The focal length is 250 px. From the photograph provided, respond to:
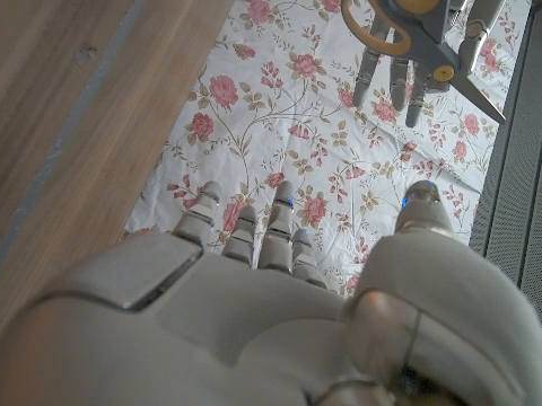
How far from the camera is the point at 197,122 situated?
584mm

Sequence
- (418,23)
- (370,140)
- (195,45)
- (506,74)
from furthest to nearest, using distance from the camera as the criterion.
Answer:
(506,74) > (370,140) > (195,45) > (418,23)

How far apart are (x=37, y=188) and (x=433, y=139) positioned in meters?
0.83

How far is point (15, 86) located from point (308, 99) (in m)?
0.53

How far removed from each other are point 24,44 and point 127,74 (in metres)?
0.13

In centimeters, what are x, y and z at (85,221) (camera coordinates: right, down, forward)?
(-25.0, 2.4, 37.8)

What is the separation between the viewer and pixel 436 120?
0.69 meters

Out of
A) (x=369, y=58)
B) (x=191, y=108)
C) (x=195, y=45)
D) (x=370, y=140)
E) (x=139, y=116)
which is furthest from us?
(x=370, y=140)

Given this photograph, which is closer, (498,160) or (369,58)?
(369,58)

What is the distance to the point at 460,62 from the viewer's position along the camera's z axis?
0.664 ft

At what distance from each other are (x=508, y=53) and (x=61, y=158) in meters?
1.18

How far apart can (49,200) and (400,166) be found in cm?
71.7

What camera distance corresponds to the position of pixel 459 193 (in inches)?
27.51

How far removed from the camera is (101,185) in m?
0.38

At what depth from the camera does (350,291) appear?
0.60 meters

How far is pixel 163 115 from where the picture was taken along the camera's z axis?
48.7 cm

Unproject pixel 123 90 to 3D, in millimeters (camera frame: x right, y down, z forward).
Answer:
(-179, -128, 342)

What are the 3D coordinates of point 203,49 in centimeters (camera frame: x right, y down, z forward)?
(-13.3, -29.2, 54.8)

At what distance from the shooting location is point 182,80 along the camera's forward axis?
1.657ft

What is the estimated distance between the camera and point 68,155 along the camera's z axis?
294mm

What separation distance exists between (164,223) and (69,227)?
0.702ft

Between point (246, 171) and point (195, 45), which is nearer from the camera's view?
point (195, 45)

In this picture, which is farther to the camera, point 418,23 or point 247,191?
point 247,191
